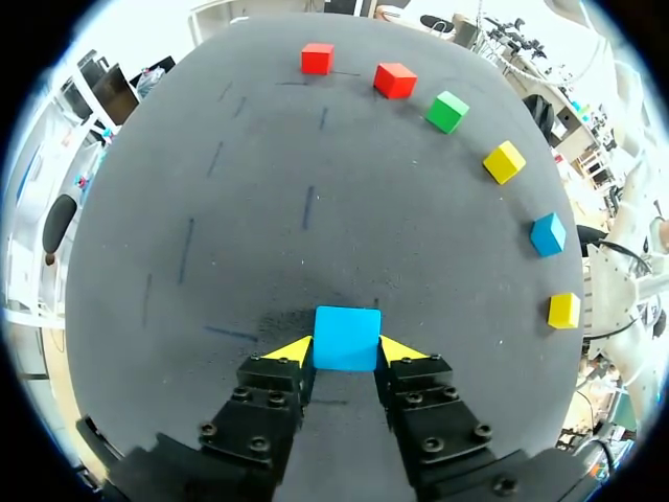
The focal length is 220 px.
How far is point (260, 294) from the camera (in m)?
0.13
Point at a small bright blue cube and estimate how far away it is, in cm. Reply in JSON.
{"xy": [347, 334], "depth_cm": 9.6}
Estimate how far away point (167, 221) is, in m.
0.13
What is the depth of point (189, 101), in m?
0.16
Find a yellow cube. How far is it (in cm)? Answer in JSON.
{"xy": [505, 161], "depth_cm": 15.2}
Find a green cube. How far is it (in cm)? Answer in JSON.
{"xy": [446, 112], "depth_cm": 15.8}
